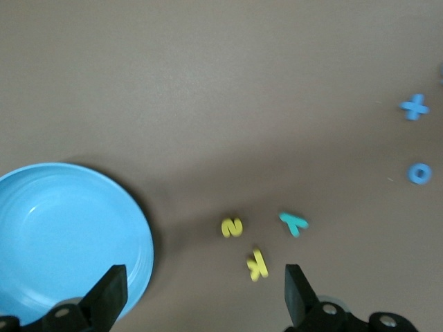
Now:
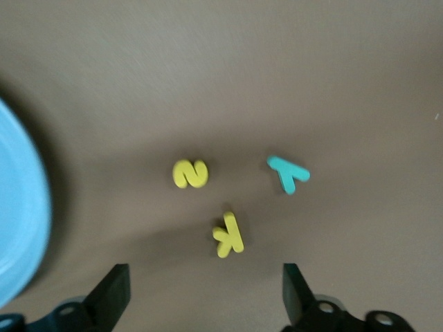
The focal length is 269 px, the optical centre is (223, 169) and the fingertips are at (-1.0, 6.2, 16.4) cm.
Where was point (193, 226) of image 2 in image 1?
[234, 261]
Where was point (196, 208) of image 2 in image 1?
[236, 249]
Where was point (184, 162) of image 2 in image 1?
[228, 220]
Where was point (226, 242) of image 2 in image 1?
[256, 270]
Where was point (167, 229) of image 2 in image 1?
[218, 263]
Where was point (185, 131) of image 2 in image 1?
[227, 201]
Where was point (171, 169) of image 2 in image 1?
[220, 225]
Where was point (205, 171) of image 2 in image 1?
[240, 225]
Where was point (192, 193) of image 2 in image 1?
[233, 239]
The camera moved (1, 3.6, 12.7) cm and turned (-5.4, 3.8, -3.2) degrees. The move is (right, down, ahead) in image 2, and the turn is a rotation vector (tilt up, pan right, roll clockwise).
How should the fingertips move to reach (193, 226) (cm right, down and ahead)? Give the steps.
In image 1: (234, 261)
Lens distortion: small
Without the rotation = (234, 261) rotated by (5.4, -3.8, 3.2) degrees = (212, 233)
Disparity in x = 212 - 193 = 19 px
Pixels from centre = 212 - 223 = -11 px
Depth = (focal length * move right - pixels from centre * move ahead) / disparity = (269 * 1 - (-11) * 12.7) / 19 = (269 - (-139.7)) / 19 = 408.7 / 19 = 21.5 cm
Right of the camera = (x - centre x) * depth / focal length = (193 - 223) * 21.5 / 269 = -2.4 cm
Down from the camera = (y - centre y) * depth / focal length = (226 - 169) * 21.5 / 269 = 4.6 cm
From the fingertips = (right, down, depth) - fingertips = (-2.4, 4.6, 21.5) - (-1.0, 6.2, 16.4) = (-1.4, -1.6, 5.1) cm
Between the fingers? no
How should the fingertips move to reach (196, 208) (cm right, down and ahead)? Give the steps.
In image 1: (236, 249)
Lens distortion: small
Without the rotation = (236, 249) rotated by (5.4, -3.8, 3.2) degrees = (214, 222)
Disparity in x = 214 - 196 = 18 px
Pixels from centre = 214 - 223 = -9 px
Depth = (focal length * move right - pixels from centre * move ahead) / disparity = (269 * 1 - (-9) * 12.7) / 18 = (269 - (-114.3)) / 18 = 383.3 / 18 = 21.3 cm
Right of the camera = (x - centre x) * depth / focal length = (196 - 223) * 21.3 / 269 = -2.1 cm
Down from the camera = (y - centre y) * depth / focal length = (208 - 169) * 21.3 / 269 = 3.1 cm
From the fingertips = (right, down, depth) - fingertips = (-2.1, 3.1, 21.3) - (-1.0, 6.2, 16.4) = (-1.1, -3.1, 4.9) cm
Between the fingers? no
